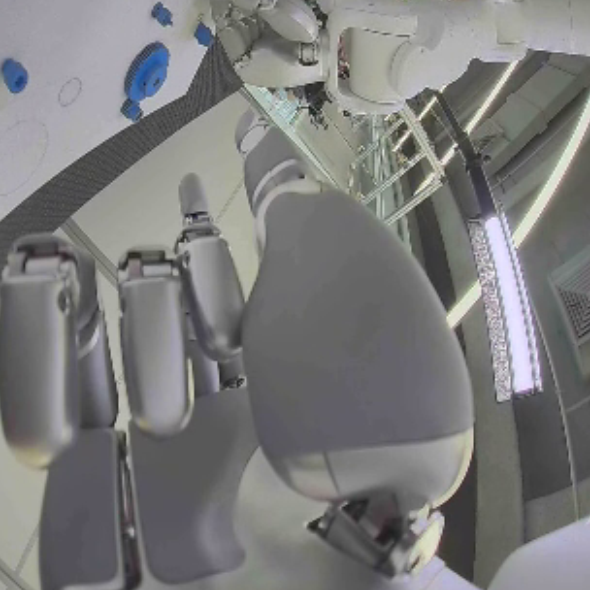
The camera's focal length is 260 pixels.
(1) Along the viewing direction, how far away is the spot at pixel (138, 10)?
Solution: 140 millimeters, roughly.
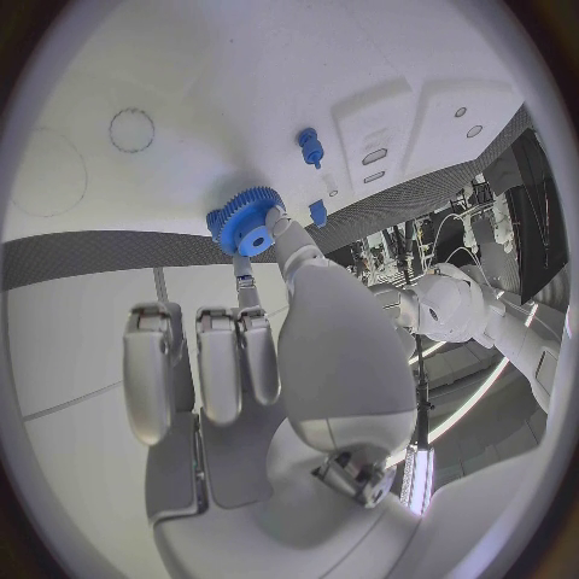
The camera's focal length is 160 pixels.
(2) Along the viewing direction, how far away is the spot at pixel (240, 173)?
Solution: 111 millimeters, roughly.
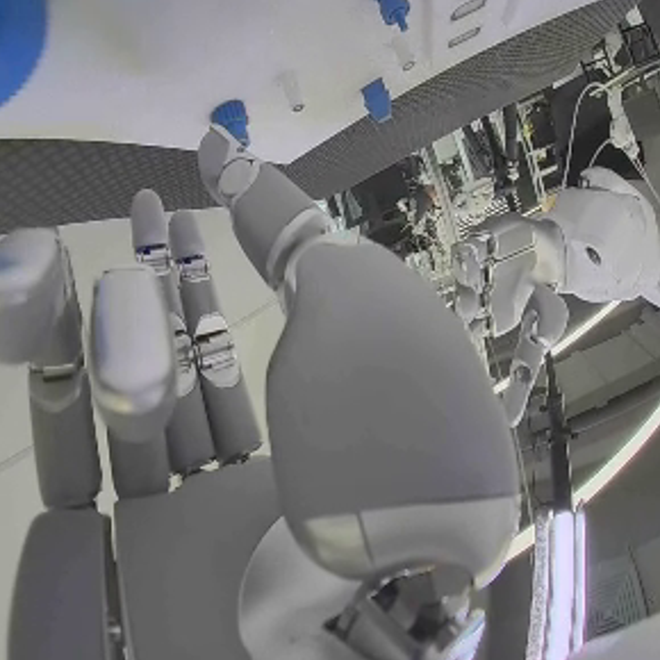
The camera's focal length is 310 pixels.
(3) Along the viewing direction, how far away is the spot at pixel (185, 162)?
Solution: 202 millimeters, roughly.
